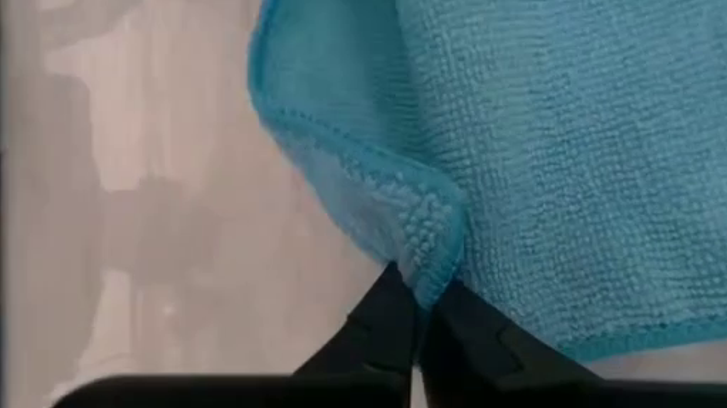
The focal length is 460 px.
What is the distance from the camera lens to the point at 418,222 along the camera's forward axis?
9.5 centimetres

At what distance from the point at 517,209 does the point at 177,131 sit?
0.109 meters

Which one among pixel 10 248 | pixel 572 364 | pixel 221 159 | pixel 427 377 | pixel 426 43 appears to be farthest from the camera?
pixel 10 248

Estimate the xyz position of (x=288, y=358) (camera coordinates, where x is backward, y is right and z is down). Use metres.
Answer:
(-0.130, -0.021, 0.044)

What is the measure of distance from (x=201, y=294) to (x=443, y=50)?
0.100 metres

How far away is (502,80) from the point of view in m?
0.106

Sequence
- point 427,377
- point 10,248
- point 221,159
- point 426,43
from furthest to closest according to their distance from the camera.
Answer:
point 10,248 > point 221,159 > point 426,43 > point 427,377

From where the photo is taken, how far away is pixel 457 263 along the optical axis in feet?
0.325

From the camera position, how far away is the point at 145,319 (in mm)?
150

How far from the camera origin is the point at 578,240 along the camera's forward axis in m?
0.100

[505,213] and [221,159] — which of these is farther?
[221,159]

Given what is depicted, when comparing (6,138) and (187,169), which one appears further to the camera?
(6,138)

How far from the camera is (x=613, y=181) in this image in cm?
9.9

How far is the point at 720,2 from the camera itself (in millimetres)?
95

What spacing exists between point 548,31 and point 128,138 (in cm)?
13.5

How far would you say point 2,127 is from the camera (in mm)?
179

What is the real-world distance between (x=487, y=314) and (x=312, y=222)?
0.066 meters

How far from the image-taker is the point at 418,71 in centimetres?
11.2

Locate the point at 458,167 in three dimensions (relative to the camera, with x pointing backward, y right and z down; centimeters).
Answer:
(-10.7, 2.2, -0.9)

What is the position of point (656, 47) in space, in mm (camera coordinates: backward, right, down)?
(-98, 64, -34)

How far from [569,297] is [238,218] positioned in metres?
0.093

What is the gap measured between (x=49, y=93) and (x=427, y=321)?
0.169 meters

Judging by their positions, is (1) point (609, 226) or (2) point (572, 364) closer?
(2) point (572, 364)
